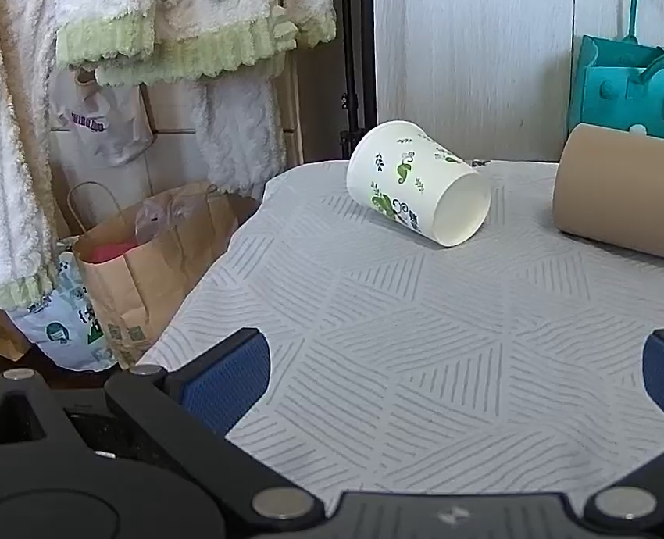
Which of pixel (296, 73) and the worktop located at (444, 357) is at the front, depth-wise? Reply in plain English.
The worktop located at (444, 357), I think.

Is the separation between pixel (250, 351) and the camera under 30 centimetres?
Yes

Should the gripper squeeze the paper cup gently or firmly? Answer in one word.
Gently

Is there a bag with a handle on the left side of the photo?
Yes, there is.

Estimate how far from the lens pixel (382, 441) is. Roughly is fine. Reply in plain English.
About 23 centimetres from the camera.

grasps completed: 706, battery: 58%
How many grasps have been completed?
706 grasps have been completed.

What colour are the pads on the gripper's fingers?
The gripper's pads are dark blue.

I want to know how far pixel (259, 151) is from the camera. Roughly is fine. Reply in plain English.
It's about 104 centimetres away.

